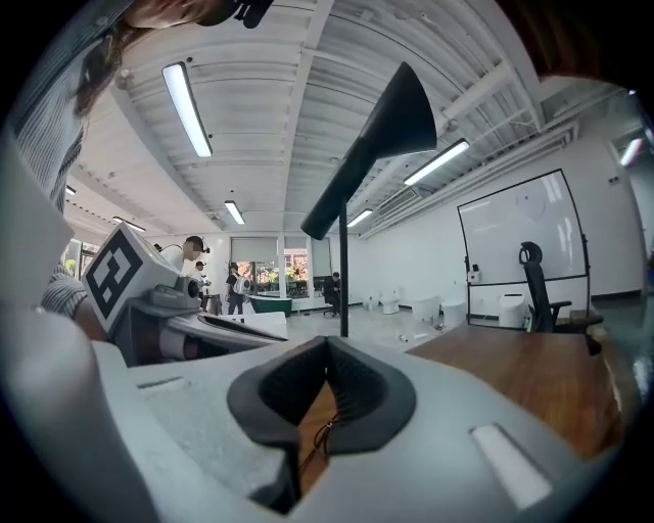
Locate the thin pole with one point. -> [342, 275]
